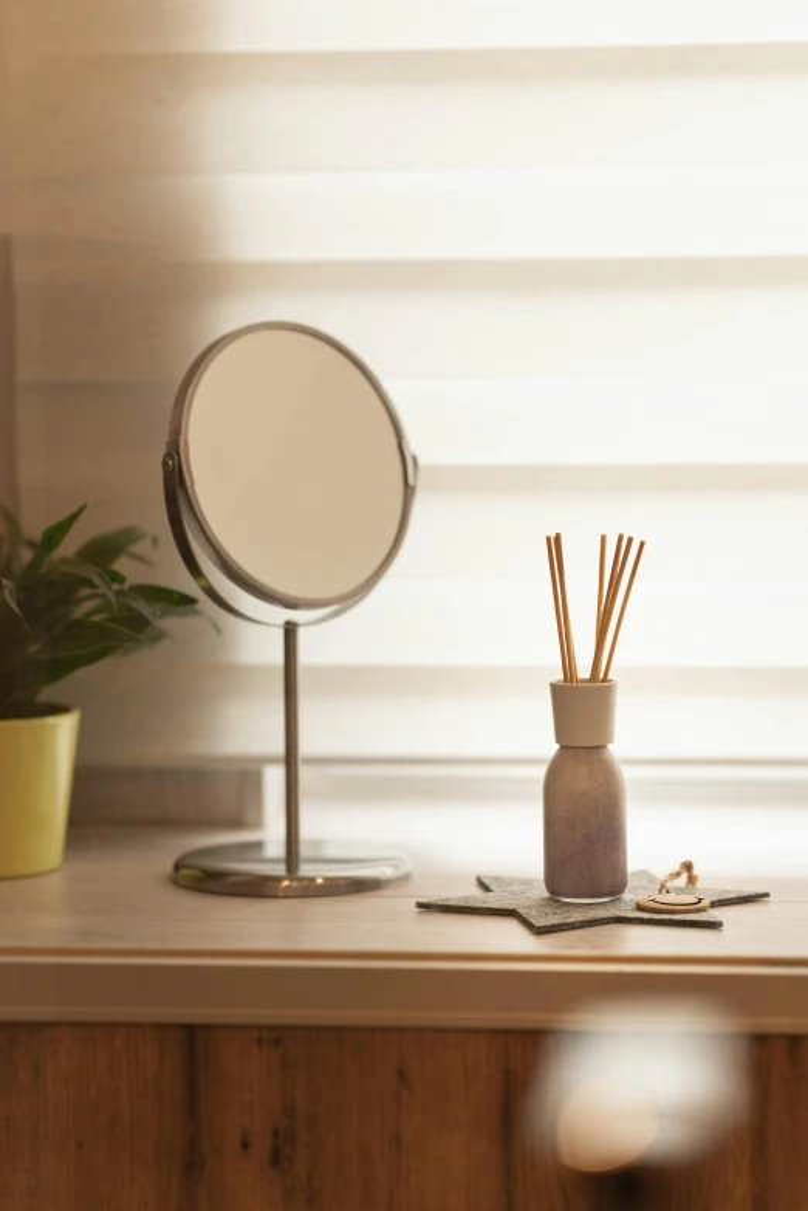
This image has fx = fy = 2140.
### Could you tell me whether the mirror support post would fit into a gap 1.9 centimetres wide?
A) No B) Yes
B

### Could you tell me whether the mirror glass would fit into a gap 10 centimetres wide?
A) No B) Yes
A

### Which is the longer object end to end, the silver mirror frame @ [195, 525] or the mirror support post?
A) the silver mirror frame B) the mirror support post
A

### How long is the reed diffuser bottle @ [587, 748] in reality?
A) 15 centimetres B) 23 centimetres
B

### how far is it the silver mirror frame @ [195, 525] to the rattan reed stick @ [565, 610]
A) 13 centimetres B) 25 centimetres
B

